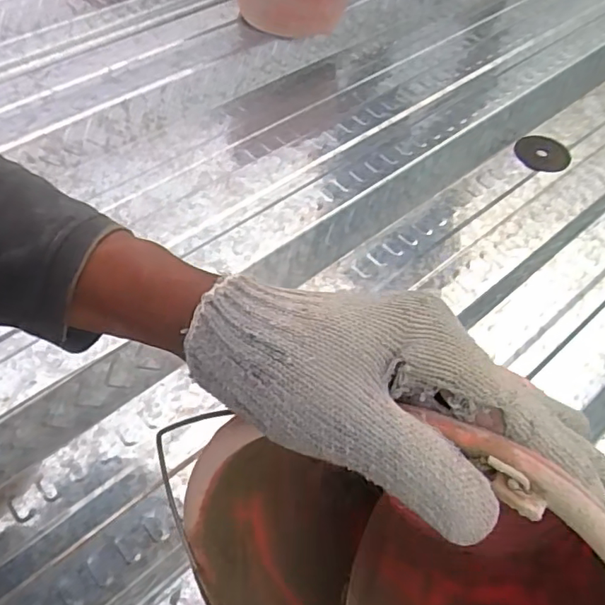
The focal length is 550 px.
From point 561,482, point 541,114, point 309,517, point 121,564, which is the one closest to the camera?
point 561,482

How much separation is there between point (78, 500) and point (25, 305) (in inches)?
11.20

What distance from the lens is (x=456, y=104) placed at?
2.452ft

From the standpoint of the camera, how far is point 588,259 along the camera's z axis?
60.0cm

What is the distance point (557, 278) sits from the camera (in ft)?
1.908

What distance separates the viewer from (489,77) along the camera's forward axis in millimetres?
792

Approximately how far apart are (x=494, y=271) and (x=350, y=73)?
41.2 cm

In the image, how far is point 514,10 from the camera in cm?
99.4

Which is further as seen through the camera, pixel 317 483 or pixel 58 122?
pixel 58 122

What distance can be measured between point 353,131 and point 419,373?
0.553m

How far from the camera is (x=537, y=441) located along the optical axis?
0.680 ft

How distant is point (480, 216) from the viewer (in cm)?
69.8

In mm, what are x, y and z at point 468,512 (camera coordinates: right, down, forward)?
(60, 76, 200)

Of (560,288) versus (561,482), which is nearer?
(561,482)

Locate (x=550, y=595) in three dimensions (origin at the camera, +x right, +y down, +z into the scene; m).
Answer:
(0.160, 0.189, 0.356)

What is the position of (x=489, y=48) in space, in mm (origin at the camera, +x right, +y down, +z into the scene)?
(285, -388, 840)

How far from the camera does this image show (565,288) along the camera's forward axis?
0.576m

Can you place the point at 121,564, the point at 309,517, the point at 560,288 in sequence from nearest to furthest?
the point at 309,517 < the point at 121,564 < the point at 560,288

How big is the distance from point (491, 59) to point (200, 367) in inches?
30.23

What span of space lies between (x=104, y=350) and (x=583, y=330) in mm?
465

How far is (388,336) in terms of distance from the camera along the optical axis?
21.8 centimetres

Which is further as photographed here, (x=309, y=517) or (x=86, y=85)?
(x=86, y=85)

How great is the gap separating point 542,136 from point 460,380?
0.694 metres
